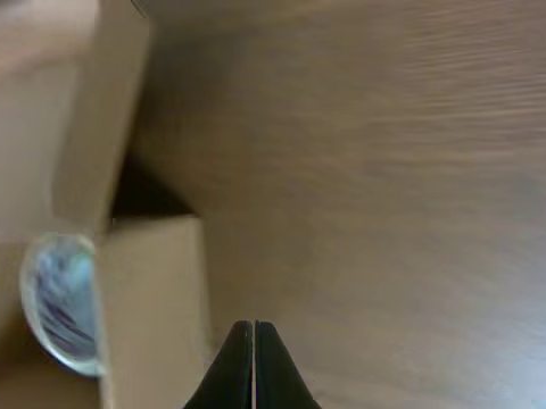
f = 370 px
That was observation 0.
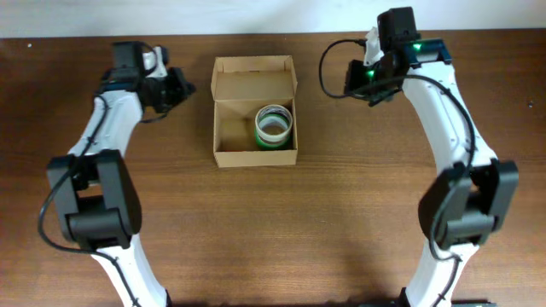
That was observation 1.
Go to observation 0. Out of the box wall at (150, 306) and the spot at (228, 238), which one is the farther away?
spot at (228, 238)
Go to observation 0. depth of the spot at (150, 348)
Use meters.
0.218
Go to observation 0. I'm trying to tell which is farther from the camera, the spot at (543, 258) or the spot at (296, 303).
spot at (296, 303)
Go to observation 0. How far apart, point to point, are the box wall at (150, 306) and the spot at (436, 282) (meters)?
0.171
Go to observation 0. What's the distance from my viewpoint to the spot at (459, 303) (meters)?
0.218
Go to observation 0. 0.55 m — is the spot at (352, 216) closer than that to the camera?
Yep.
